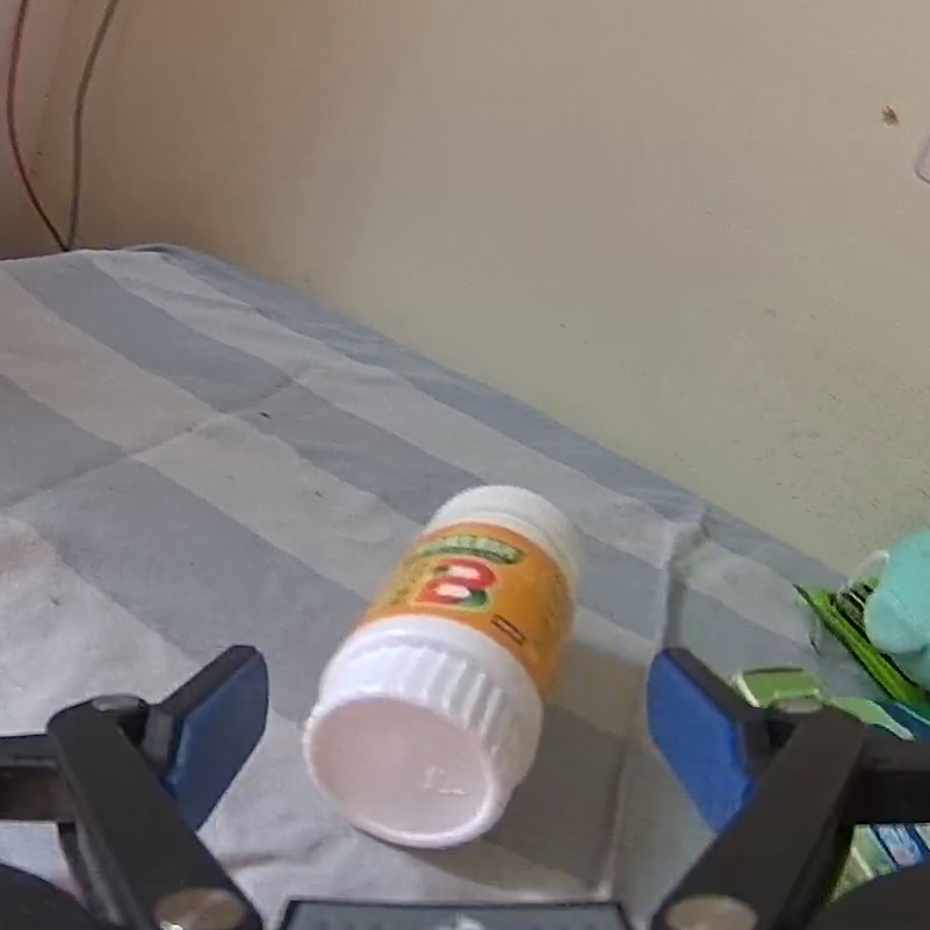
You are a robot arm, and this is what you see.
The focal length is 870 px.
Operator: Moving the striped cloth at (8, 492) away from the photo's centre by pulling: which side is the puller on, left or right?
Robot: left
Operator: Is the claim 'the striped cloth at (8, 492) is not on the right side of the photo' correct?
Robot: yes
